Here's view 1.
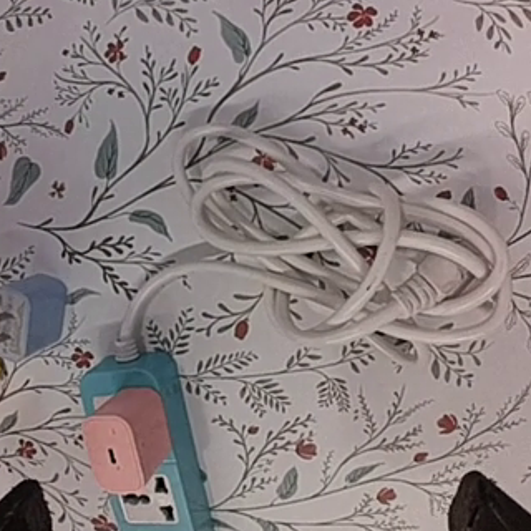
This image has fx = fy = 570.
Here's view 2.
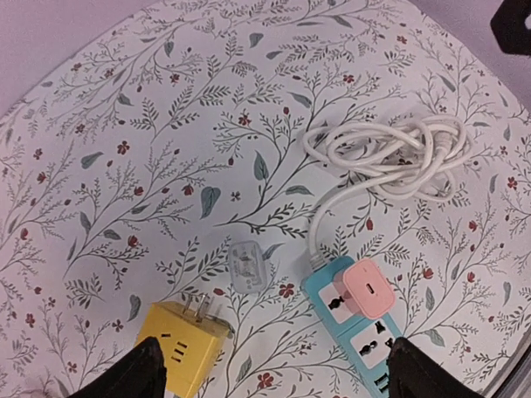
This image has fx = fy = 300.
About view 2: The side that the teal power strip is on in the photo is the right.
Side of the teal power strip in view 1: left.
